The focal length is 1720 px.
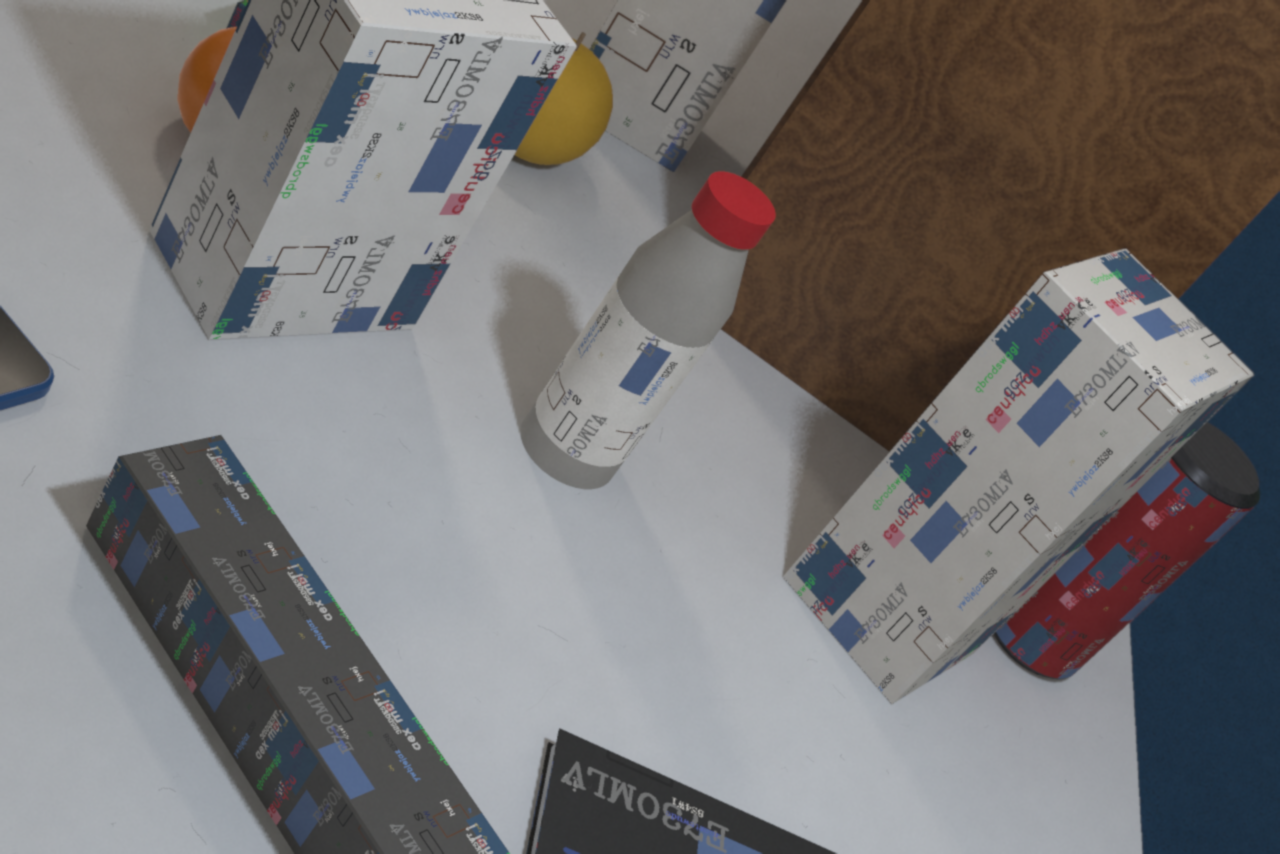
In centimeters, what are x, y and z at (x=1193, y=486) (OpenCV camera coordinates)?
(23.3, 2.5, 72.6)

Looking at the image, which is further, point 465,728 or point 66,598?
point 465,728

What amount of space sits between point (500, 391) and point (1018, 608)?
0.250m

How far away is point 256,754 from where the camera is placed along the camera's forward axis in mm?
542

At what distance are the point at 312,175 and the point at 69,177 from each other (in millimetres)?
133

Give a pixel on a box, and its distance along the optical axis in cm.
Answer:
[1014, 468], 67.5 cm

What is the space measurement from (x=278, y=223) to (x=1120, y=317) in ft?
1.051

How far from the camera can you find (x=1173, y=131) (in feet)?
2.460

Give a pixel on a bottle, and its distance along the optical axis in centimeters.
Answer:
(646, 335), 67.8 centimeters

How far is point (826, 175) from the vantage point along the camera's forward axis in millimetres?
815

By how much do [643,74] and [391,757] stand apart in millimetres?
500

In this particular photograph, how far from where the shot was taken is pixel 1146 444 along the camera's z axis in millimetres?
639

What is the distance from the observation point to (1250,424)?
310.1 centimetres

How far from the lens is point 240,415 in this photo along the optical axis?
0.660m

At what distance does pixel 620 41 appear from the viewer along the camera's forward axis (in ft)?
3.031

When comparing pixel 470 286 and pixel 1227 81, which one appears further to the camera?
pixel 470 286

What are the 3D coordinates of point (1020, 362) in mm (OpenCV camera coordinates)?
(147, -25, 664)

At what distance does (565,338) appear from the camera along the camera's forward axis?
80.2 cm

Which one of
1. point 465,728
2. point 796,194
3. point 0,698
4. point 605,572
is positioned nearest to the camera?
point 0,698
